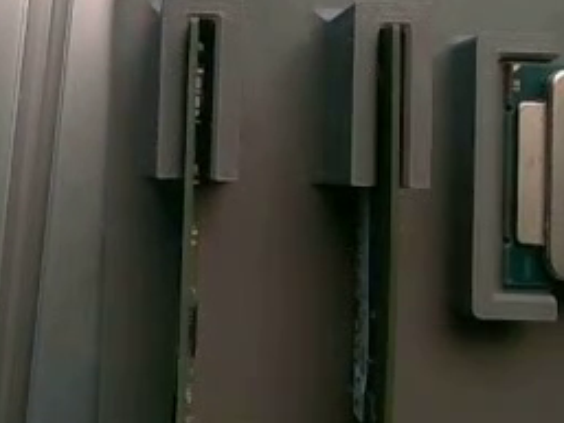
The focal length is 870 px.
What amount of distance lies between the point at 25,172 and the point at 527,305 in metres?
0.107

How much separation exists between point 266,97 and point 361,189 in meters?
0.028

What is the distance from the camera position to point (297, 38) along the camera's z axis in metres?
0.186

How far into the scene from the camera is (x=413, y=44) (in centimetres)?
16.5

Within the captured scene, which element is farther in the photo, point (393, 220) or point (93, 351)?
point (93, 351)

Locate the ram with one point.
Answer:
[194,248]

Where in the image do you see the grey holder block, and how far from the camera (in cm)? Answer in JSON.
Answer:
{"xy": [288, 248], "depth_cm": 18.7}

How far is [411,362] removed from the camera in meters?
0.192

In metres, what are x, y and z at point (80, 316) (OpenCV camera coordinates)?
(-0.044, 0.023, 0.185)

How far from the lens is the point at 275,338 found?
18.7 cm

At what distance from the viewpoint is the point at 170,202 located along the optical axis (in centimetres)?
18.4

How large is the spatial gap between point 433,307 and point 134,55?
8.3 centimetres

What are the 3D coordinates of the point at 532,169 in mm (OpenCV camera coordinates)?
(49, -9, 182)

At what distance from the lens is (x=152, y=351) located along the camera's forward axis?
18.5 cm

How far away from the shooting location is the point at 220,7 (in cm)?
15.8

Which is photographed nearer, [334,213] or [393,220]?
[393,220]

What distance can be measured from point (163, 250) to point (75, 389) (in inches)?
1.40

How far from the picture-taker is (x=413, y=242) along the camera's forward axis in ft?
0.625
